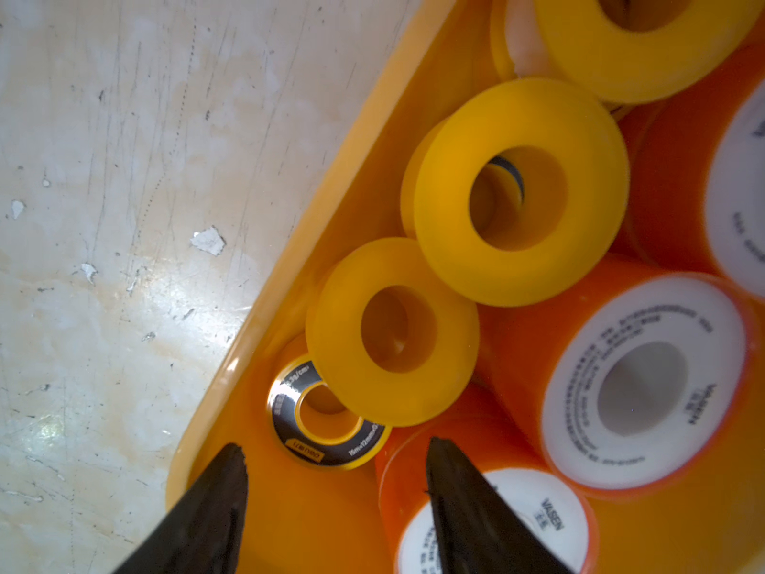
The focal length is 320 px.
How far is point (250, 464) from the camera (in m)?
0.122
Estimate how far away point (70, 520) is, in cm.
17.3
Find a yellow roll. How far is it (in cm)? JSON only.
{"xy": [512, 254], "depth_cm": 9.7}
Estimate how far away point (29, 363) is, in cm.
15.2
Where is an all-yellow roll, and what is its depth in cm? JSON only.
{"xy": [636, 50], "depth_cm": 8.5}
